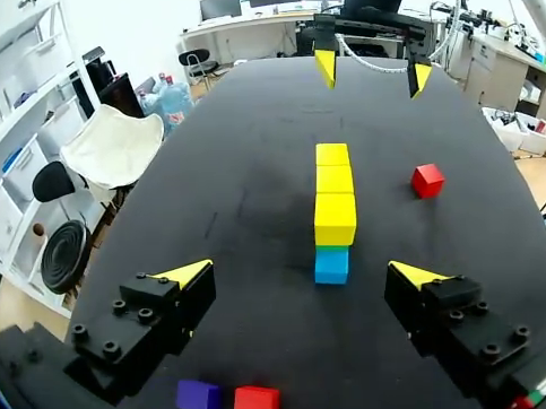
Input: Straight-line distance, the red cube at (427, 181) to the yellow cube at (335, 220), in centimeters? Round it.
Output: 16 cm.
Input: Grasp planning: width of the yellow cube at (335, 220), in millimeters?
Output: 30 mm.
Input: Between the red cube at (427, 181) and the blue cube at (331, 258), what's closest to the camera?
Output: The blue cube.
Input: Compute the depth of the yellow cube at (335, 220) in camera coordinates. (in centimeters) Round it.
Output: 17 cm.
